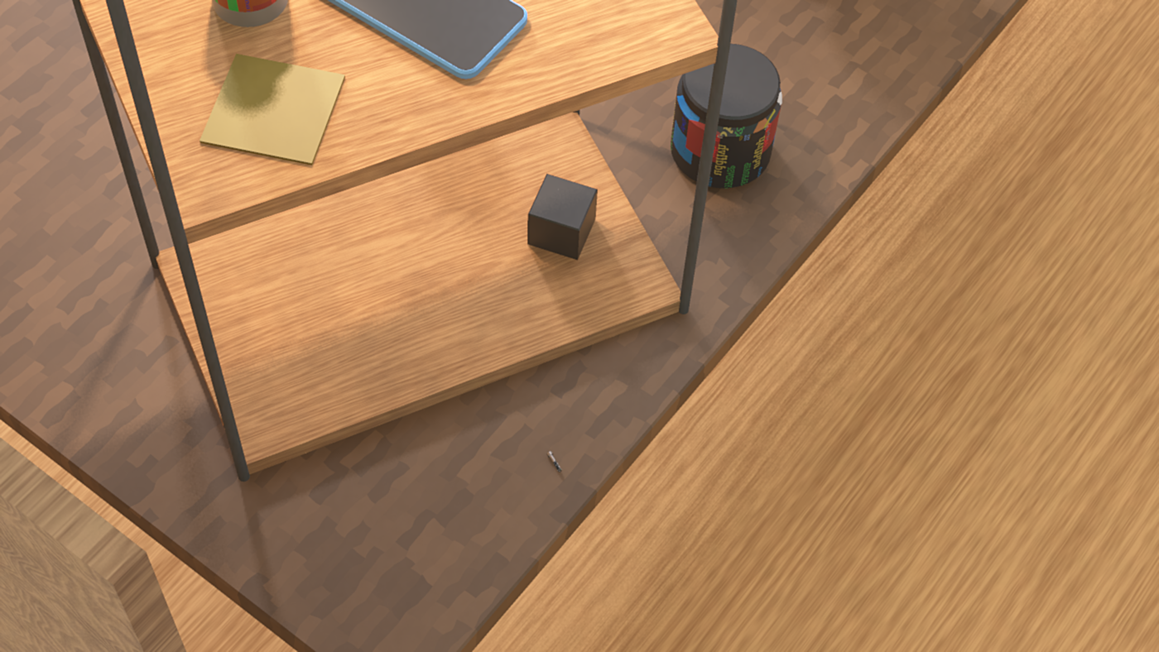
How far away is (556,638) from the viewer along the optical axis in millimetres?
2197

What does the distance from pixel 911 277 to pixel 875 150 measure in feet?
2.967

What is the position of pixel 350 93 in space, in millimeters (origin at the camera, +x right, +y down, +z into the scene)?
(-151, -153, 1199)

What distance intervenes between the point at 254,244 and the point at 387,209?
115mm

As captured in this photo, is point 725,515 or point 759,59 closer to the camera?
point 759,59

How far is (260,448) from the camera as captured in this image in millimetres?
1416

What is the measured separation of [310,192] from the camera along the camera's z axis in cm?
116.4

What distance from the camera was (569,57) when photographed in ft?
4.006

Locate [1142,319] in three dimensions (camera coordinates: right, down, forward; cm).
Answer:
(76.3, -0.8, 246.7)

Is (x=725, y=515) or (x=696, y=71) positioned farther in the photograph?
(x=725, y=515)

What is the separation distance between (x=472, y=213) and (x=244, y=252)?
0.193 meters

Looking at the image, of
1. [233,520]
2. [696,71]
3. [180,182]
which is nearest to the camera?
[180,182]

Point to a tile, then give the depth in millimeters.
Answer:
[273,109], 1186 millimeters

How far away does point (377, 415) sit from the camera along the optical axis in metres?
1.436

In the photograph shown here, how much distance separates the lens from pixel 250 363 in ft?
4.778

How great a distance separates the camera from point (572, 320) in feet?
4.881

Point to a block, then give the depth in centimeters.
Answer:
[561, 216], 148.7 centimeters

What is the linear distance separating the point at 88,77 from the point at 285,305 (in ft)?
1.044

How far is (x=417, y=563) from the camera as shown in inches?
54.64
